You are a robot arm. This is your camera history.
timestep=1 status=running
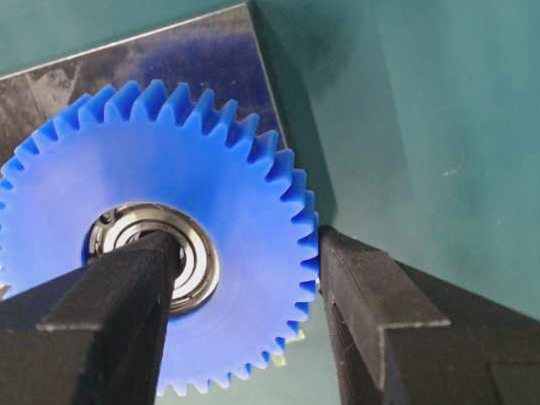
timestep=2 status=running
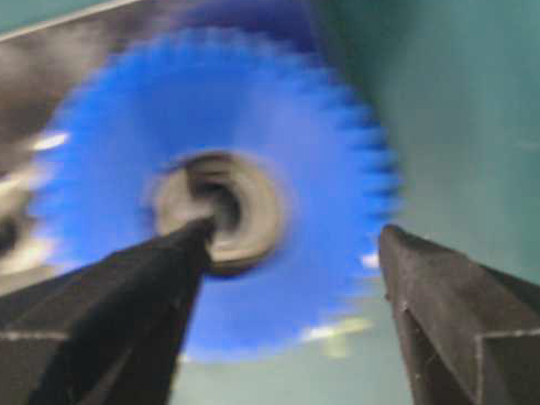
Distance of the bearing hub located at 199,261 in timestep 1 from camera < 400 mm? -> yep
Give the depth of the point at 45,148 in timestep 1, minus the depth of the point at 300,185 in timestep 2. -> -27 mm
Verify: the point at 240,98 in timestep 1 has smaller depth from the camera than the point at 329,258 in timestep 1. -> nope
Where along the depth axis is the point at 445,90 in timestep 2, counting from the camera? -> 230 mm
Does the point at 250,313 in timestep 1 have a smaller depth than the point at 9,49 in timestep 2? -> yep
